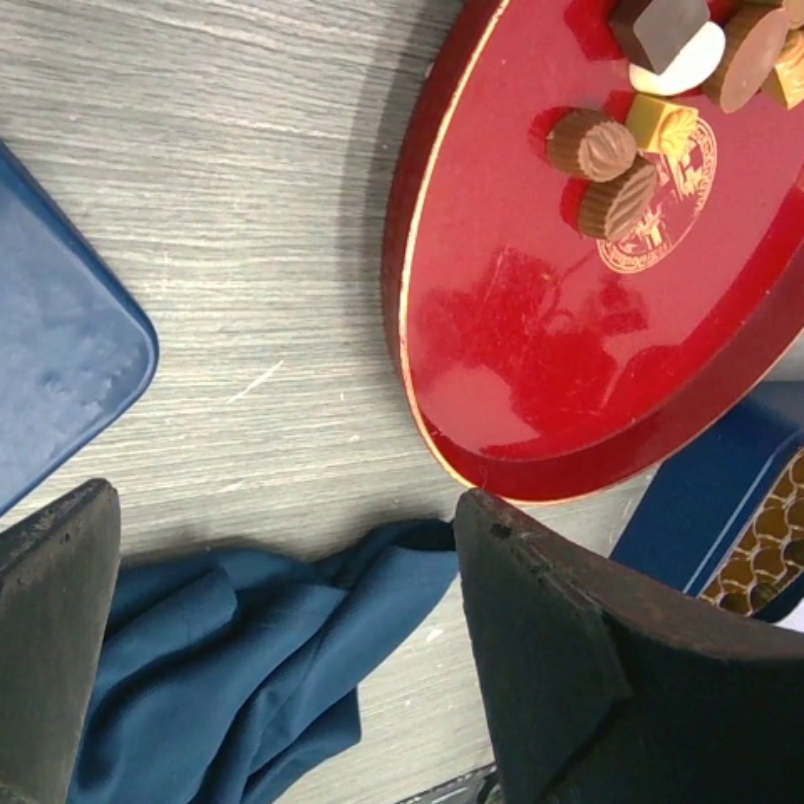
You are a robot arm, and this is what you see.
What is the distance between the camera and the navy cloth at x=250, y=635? 297 millimeters
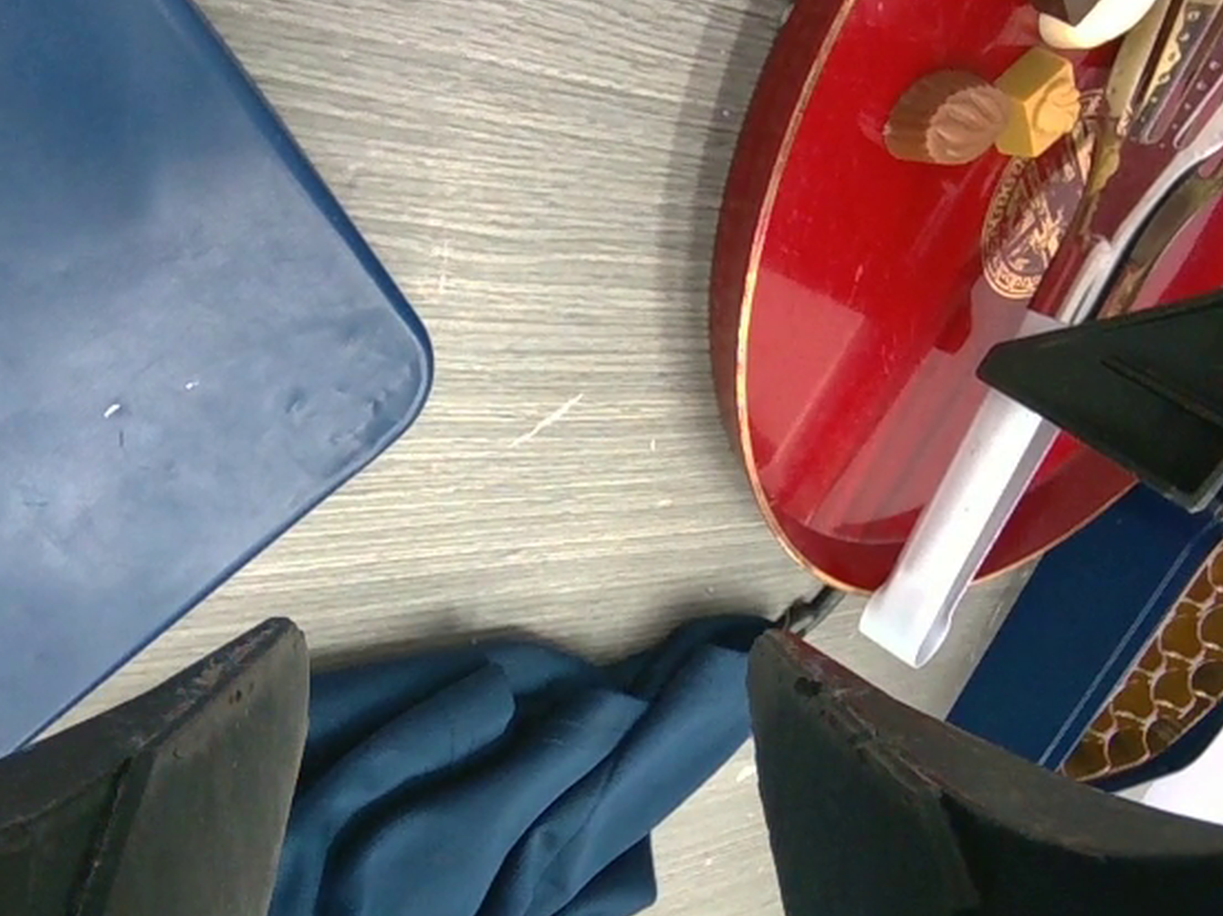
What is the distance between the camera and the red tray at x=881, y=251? 299 millimeters
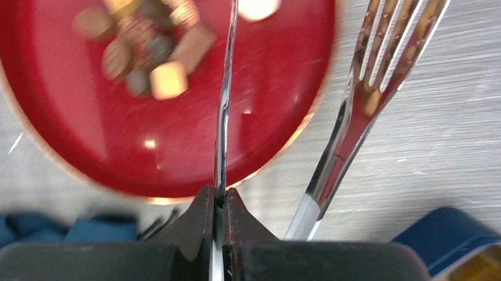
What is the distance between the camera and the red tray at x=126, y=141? 284 millimeters
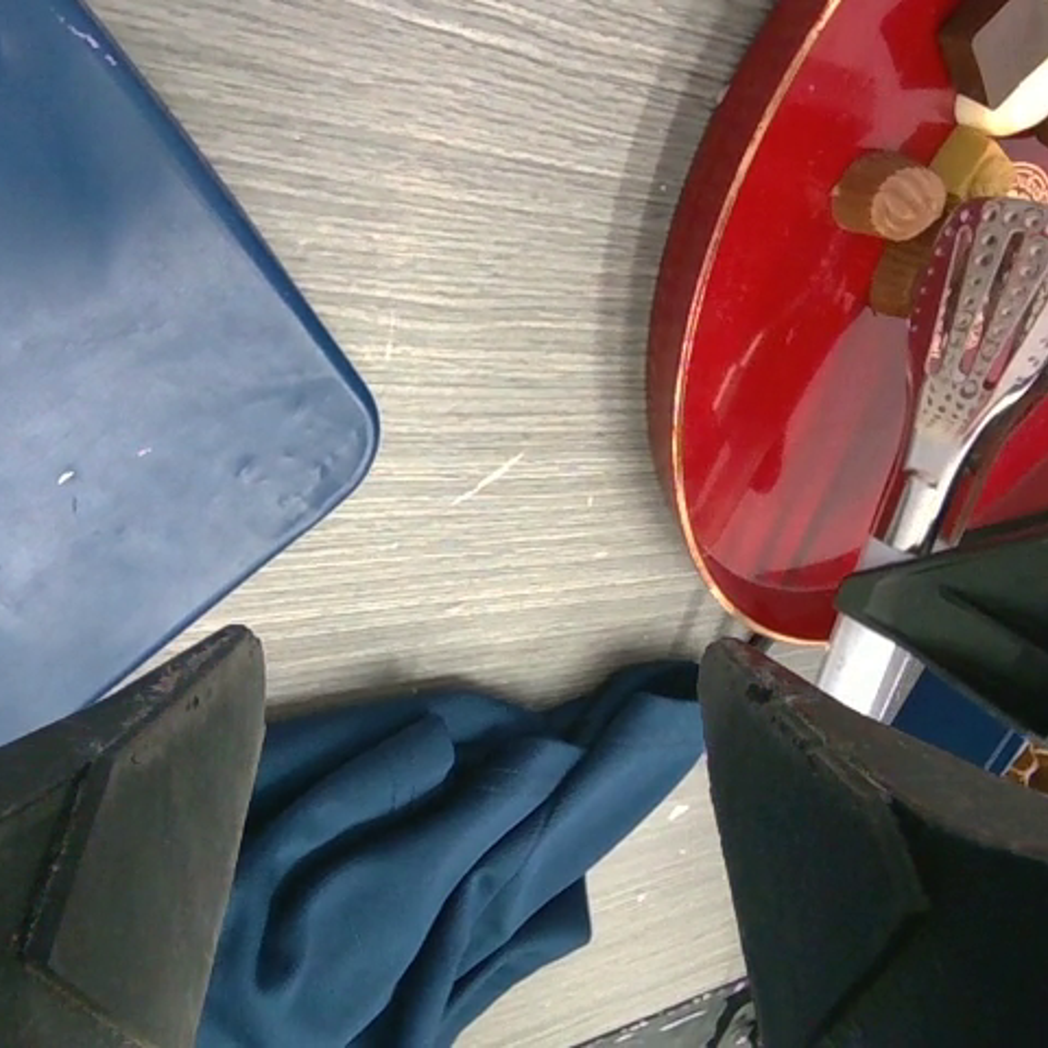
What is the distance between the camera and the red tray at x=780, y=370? 315 millimeters
